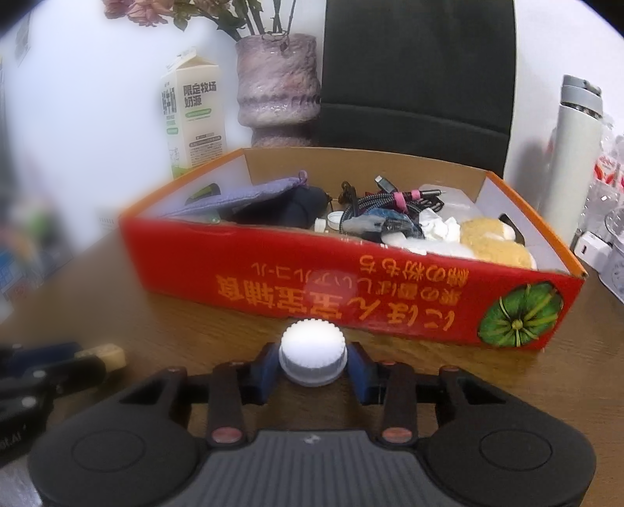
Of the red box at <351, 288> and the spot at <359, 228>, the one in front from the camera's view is the red box at <351, 288>.
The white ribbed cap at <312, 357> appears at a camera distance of 14.0 cm.
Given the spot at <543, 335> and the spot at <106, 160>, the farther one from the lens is the spot at <106, 160>.
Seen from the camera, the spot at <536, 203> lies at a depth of 38.4 cm.
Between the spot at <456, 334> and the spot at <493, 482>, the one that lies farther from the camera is the spot at <456, 334>.
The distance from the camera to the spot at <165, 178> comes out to 68.3 cm.
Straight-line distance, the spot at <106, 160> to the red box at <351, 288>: 100.1 cm.
